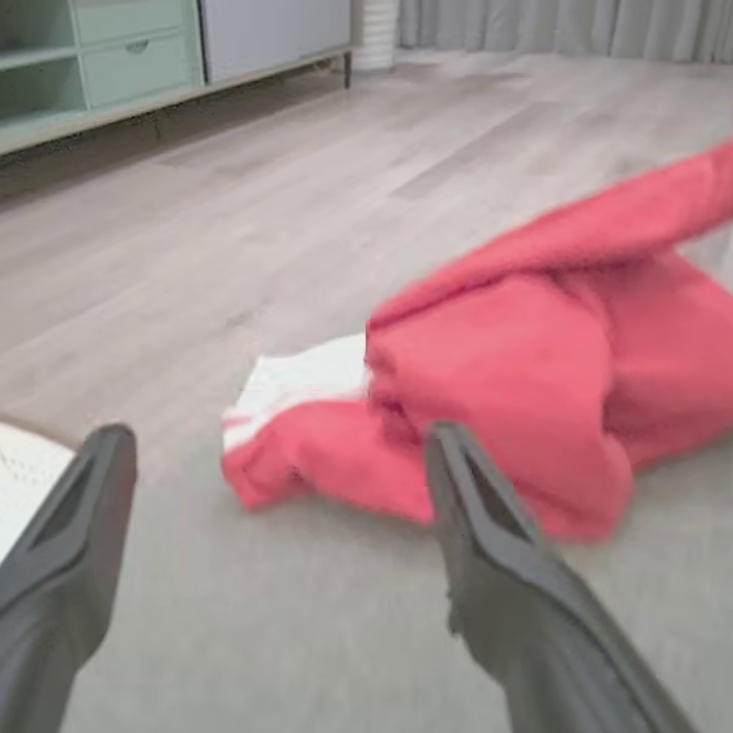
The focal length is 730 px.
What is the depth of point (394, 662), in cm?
21.3
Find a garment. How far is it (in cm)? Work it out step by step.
Position in the image: (569, 342)
Endpoints: (471, 251), (615, 523)
Size in the image = sqrt((615 - 471)^2 + (523 - 251)^2) = 308 px
True size: about 11.4 cm
Depth = focal length * true size / size in the image = 730 * 11.4 / 308 = 27.0 cm
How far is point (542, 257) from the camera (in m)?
0.270
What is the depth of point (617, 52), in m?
3.288
